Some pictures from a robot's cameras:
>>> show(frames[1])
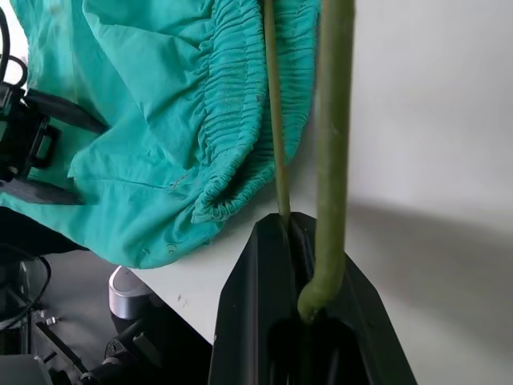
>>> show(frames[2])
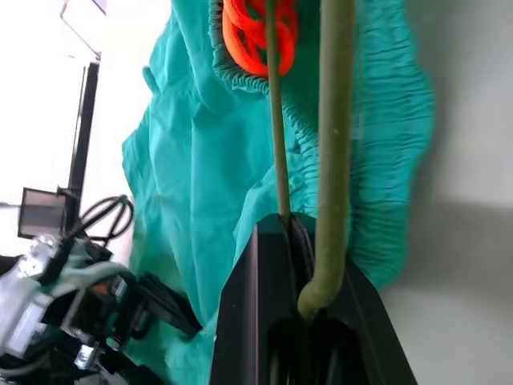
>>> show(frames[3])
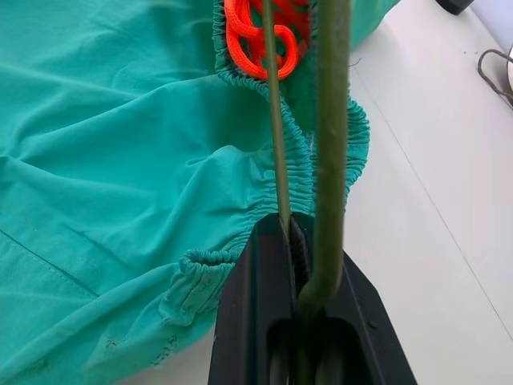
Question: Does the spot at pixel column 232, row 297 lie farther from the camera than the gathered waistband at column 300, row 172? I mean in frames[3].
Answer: no

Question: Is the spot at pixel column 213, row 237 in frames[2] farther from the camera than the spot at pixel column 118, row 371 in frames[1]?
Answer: no

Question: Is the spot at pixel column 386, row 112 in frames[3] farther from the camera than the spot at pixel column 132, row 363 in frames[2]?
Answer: yes

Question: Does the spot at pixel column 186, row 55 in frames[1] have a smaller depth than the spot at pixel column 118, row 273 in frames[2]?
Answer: yes

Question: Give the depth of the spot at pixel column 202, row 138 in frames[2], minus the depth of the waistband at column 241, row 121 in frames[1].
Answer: 6.0 cm

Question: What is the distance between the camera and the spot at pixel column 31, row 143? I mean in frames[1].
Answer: around 23.4 cm

